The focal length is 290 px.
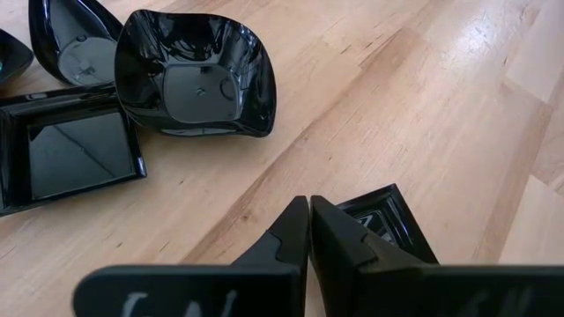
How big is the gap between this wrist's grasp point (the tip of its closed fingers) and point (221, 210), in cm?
6.2

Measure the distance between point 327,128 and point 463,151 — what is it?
99 millimetres

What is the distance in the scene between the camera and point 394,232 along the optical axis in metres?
0.157

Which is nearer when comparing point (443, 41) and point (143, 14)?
point (143, 14)

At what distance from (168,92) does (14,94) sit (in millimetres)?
83

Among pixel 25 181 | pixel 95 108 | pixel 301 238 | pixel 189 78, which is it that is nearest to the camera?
pixel 301 238

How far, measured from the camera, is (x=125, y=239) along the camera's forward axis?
139mm

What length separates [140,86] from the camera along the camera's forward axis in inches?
6.30

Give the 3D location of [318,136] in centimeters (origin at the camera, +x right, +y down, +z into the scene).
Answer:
(2.2, -1.6, 18.3)

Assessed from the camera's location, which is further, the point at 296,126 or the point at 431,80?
the point at 431,80

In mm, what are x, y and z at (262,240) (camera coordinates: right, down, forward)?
(-5, 19, 70)

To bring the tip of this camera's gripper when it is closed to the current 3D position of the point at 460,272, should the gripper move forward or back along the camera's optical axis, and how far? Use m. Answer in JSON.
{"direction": "back", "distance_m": 0.075}

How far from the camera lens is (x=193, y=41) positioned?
17.7 centimetres

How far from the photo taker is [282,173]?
6.62 inches

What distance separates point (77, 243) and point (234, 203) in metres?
0.076

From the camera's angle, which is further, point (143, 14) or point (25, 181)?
point (143, 14)

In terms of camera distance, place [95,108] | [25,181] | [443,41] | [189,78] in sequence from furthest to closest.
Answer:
[443,41], [189,78], [95,108], [25,181]

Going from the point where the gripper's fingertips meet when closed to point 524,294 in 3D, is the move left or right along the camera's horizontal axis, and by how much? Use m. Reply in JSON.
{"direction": "right", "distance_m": 0.019}

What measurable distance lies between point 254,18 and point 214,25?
57 millimetres

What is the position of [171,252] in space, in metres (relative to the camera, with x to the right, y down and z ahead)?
(-0.056, 0.045, 0.140)

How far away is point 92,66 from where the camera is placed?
0.572 feet

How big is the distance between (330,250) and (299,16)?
20.6 cm

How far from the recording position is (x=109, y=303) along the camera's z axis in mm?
35

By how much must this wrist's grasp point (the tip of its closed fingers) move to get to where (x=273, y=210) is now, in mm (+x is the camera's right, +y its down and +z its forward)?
(-16, 8, 48)

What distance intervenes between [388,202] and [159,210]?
12.3cm

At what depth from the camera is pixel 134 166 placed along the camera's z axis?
148 millimetres

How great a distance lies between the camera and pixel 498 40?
0.261 meters
